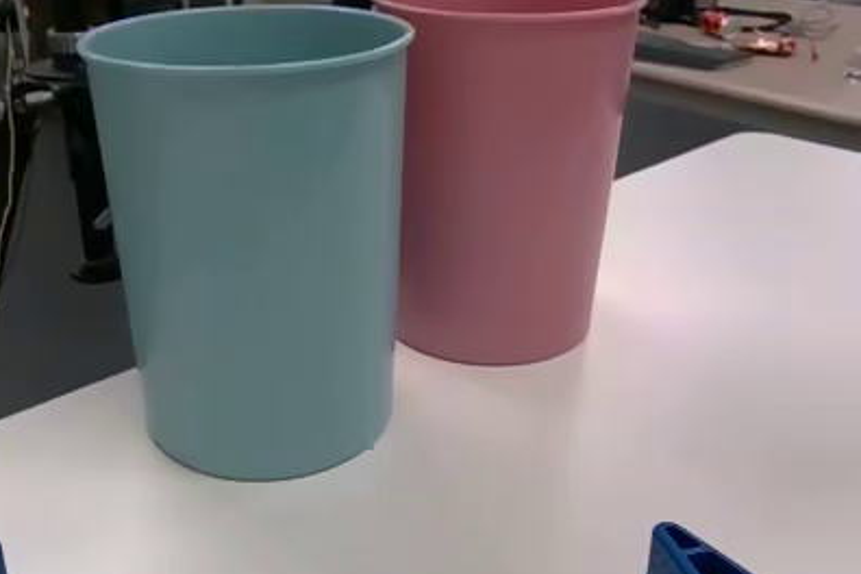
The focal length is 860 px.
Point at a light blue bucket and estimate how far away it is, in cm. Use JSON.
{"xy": [255, 248], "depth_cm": 39.5}
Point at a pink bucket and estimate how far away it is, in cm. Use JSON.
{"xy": [503, 168], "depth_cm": 49.2}
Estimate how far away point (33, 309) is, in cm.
253.0
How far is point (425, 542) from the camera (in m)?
0.422
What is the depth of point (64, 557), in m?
0.417
